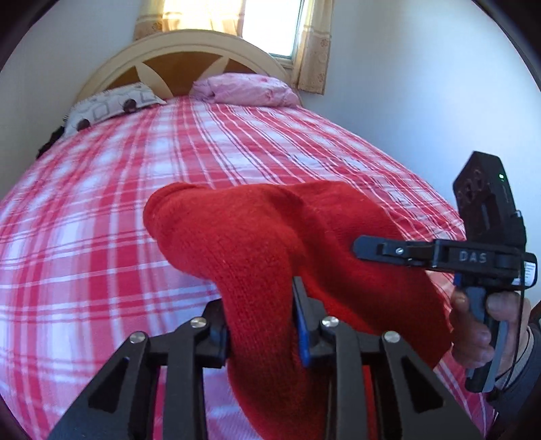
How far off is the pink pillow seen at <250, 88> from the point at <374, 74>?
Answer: Around 47.3 inches, point to point.
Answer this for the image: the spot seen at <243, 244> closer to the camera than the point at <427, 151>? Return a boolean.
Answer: True
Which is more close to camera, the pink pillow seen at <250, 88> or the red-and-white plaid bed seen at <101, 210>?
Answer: The red-and-white plaid bed is closest.
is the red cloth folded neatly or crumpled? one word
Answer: Crumpled
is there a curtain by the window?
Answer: Yes, there is.
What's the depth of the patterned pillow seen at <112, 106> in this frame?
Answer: That's 27.9 inches.
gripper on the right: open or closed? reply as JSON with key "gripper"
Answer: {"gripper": "closed"}
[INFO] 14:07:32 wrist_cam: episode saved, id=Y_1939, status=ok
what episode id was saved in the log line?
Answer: Y_1939
